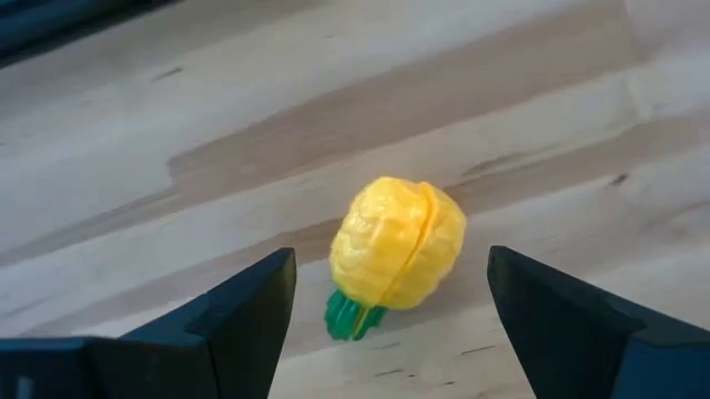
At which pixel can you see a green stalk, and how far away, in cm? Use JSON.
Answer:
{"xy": [345, 316], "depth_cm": 15.1}

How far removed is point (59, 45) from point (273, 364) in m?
0.199

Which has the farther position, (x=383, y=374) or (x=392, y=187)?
(x=383, y=374)

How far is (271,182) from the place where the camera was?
0.177m

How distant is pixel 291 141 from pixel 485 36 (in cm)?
10.3

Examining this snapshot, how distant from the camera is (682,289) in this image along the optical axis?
166mm

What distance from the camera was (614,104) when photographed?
0.533ft

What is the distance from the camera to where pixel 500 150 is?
168mm

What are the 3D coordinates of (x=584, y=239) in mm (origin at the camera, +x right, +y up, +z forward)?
(105, -18, 168)

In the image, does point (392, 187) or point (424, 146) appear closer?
point (392, 187)

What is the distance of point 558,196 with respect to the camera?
16.7 cm

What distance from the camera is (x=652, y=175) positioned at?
163 mm

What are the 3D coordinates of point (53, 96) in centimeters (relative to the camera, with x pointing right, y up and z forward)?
(-15.7, 5.4, 18.3)

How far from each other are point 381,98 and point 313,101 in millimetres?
32

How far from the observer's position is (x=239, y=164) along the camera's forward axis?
17.8cm

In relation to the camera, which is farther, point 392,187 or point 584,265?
point 584,265

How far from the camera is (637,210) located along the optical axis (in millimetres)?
165

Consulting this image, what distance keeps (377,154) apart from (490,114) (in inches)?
2.19
